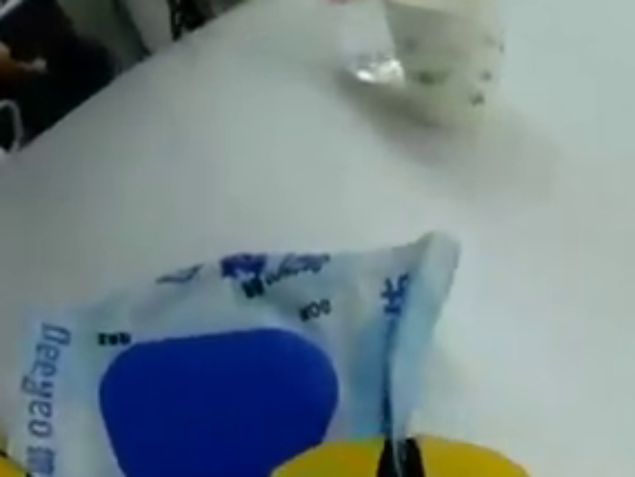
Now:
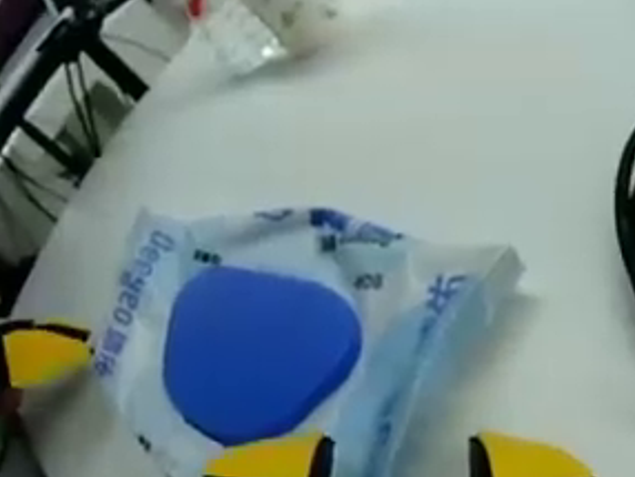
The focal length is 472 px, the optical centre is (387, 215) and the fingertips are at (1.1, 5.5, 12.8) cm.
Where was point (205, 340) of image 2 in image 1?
[150, 422]
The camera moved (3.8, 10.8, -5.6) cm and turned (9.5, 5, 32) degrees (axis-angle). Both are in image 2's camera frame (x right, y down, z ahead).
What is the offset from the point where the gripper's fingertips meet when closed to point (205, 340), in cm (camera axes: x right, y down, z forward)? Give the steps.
Match in image 1: (150, 422)
Lens distortion: too large to triangulate
Depth by eye ≈ 18.6 cm
Right of the camera ≈ -7.8 cm
Down from the camera ≈ 5.4 cm
Offset = (right, down, depth) - fingertips = (-7.8, 5.4, 18.6) - (1.1, 5.5, 12.8) = (-8.9, -0.1, 5.8) cm
If I closed now, would that point be between the fingertips? no
